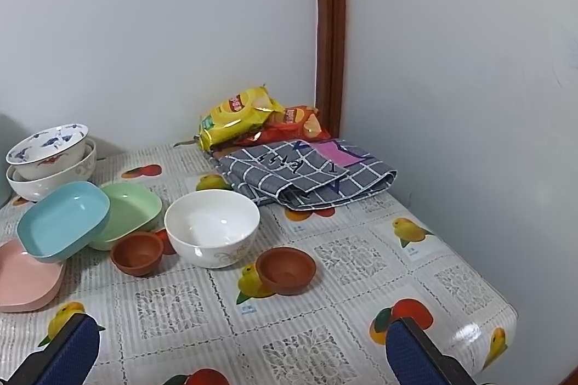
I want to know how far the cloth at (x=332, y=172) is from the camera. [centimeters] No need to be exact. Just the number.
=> 57
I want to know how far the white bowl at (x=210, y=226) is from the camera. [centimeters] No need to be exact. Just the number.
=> 47
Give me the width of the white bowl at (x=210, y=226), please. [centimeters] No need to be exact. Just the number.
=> 12
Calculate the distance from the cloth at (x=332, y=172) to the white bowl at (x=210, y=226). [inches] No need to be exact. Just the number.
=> 9
